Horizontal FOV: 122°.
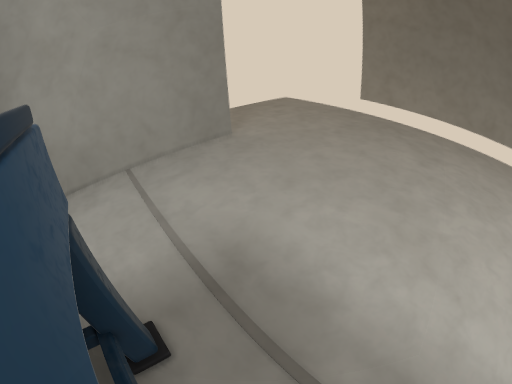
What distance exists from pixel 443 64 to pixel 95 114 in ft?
16.904

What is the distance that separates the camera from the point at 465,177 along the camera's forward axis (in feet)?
5.538

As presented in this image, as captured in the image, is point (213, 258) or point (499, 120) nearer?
point (213, 258)

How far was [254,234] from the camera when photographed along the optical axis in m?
1.298

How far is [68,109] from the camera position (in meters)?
1.531

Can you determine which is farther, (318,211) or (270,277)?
(318,211)

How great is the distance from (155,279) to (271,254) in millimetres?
587

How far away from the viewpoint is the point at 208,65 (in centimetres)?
223.7

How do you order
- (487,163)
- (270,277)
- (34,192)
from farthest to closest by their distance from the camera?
(487,163) > (270,277) > (34,192)

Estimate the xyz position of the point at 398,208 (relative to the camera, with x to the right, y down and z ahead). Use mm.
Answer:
(943, 109, 1399)

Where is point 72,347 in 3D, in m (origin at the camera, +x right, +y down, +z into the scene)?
(-0.195, 0.165, 0.164)

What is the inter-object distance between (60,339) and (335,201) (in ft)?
5.059

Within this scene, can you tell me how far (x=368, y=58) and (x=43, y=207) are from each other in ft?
17.733

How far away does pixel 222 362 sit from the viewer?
0.707 metres

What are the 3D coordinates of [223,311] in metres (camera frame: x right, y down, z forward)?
(-0.133, 0.491, 0.899)

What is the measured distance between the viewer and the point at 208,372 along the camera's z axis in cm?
67.2

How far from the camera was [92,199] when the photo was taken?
1.697m

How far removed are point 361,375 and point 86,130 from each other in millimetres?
2475

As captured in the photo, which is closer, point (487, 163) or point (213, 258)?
point (213, 258)

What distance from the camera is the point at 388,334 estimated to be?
0.728 metres

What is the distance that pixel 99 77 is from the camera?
5.271ft

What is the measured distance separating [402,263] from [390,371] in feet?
1.872

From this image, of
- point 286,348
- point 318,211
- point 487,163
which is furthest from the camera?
point 487,163
